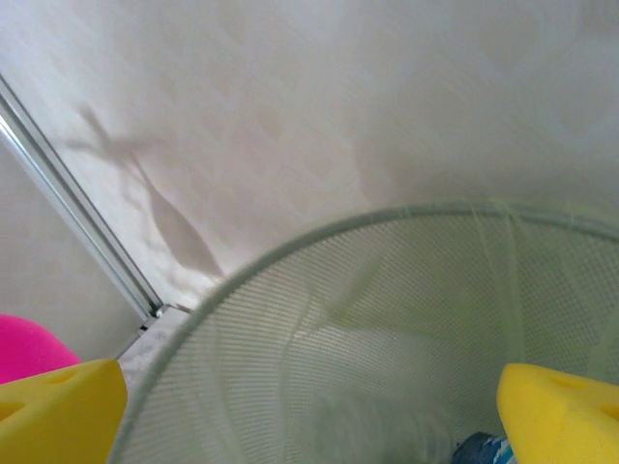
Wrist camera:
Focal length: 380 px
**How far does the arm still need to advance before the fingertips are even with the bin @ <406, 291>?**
0.15 meters

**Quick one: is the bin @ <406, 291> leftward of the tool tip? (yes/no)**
No

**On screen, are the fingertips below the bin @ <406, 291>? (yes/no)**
Yes

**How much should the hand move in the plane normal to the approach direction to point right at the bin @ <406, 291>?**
0.06 meters to the right, 0.07 meters down

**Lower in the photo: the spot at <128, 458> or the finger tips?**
The spot at <128, 458>

